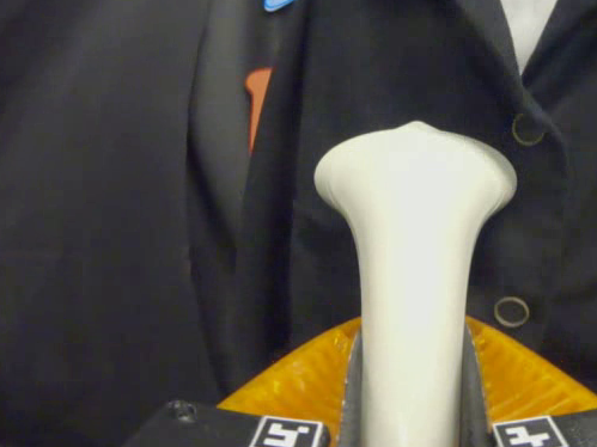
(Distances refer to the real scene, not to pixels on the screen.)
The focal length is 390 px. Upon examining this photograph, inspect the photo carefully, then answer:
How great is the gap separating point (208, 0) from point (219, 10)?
0.04 meters

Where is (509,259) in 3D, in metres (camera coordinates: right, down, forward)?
(0.120, 0.028, 0.200)

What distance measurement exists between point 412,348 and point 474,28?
0.21 meters

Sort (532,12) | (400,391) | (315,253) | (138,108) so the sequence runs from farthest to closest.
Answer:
(138,108), (315,253), (532,12), (400,391)

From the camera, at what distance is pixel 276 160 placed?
0.31m

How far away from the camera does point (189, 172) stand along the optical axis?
90.3 cm

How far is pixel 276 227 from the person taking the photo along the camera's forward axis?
0.32m

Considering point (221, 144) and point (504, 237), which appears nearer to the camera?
point (504, 237)

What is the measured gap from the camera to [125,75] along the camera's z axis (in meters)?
0.70

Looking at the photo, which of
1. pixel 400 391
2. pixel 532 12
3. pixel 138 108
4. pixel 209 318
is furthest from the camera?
pixel 209 318

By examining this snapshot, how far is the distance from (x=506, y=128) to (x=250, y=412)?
20.9cm

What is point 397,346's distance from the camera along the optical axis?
0.11 m

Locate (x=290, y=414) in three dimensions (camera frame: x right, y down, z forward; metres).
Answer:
(-0.007, 0.056, 0.088)

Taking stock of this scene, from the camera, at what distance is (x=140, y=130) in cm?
76.6

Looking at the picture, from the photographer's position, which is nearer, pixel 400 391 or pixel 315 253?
pixel 400 391

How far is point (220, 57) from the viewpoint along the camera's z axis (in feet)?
2.70

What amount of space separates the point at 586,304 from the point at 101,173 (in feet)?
2.66

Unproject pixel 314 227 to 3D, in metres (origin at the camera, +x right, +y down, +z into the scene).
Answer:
(0.011, 0.003, 0.280)

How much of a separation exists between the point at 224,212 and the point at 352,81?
65.9 centimetres

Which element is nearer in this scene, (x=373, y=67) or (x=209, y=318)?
(x=373, y=67)

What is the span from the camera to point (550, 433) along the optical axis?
0.06 meters

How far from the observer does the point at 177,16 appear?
2.442ft

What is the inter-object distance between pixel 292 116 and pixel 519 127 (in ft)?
0.59
